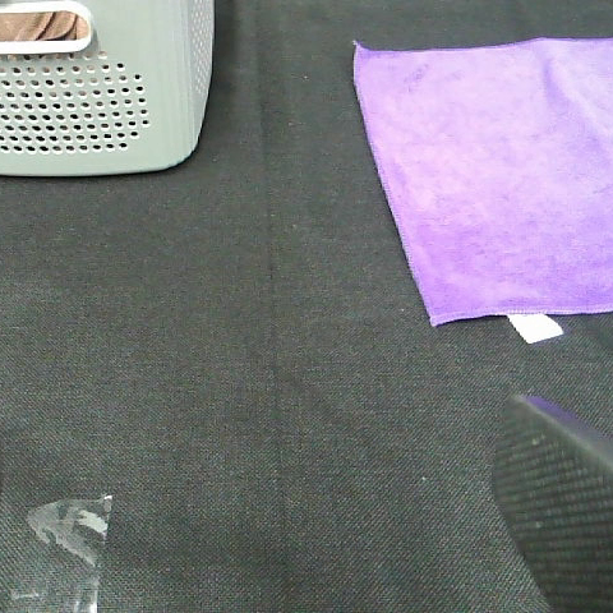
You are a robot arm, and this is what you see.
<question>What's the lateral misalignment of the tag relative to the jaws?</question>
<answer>right: 175 mm</answer>
